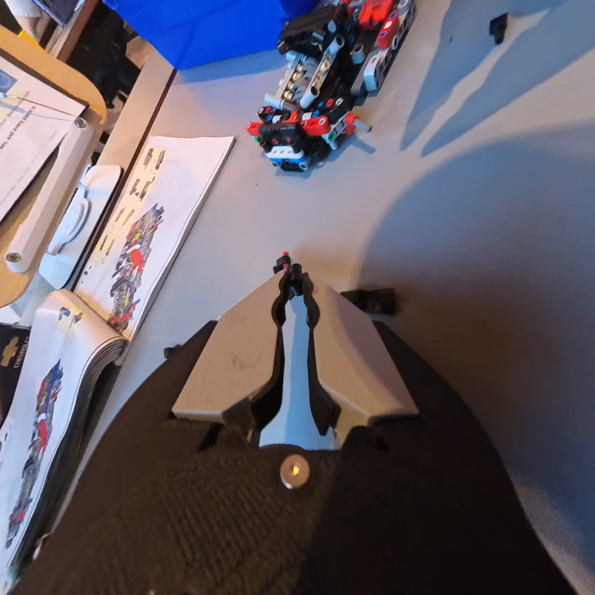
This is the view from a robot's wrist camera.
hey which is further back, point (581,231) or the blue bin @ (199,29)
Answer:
The blue bin @ (199,29).
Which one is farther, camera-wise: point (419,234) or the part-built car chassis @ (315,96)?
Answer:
The part-built car chassis @ (315,96).
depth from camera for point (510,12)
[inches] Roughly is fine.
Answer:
6 inches.
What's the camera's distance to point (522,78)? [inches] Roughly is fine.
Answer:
6 inches.
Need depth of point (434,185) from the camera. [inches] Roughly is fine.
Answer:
6 inches.
